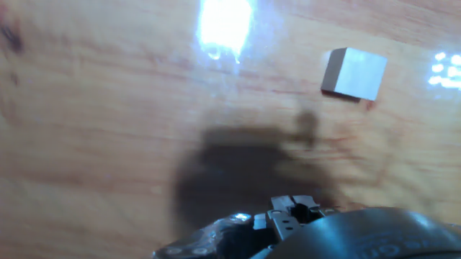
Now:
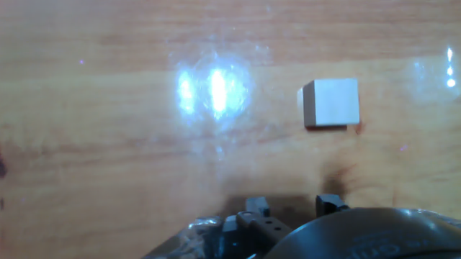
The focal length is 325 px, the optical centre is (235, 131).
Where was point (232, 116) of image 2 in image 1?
[253, 59]
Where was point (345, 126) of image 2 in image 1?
[358, 99]
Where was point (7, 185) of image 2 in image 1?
[20, 62]
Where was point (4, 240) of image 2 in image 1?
[7, 115]
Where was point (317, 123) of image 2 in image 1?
[335, 90]
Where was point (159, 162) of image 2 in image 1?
[173, 84]
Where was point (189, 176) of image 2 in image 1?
[197, 105]
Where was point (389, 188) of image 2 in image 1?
[376, 167]
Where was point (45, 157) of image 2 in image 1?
[63, 45]
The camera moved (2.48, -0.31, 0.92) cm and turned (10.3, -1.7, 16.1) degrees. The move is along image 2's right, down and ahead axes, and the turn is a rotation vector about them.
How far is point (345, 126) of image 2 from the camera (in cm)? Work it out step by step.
Match in image 1: (358, 99)
Lens distortion: small
Corrected for the turn = (358, 99) rotated by (-10.3, 1.7, -16.1) degrees = (362, 123)
Parallax in x = 362 - 345 = 17 px
Pixels from centre = 362 - 235 = 127 px
Depth = (focal length * move right - pixels from centre * move ahead) / parallax = (325 * 2.48 - 127 * 0.92) / 17 = (806 - 116.84) / 17 = 689.16 / 17 = 40.5 cm
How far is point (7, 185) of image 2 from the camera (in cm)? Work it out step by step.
Match in image 1: (20, 62)
Lens distortion: small
Corrected for the turn = (20, 62) rotated by (-10.3, 1.7, -16.1) degrees = (32, 180)
Parallax in x = 32 - 7 = 25 px
Pixels from centre = 32 - 235 = -203 px
Depth = (focal length * move right - pixels from centre * move ahead) / parallax = (325 * 2.48 - (-203) * 0.92) / 25 = (806 - (-186.76)) / 25 = 992.76 / 25 = 39.7 cm
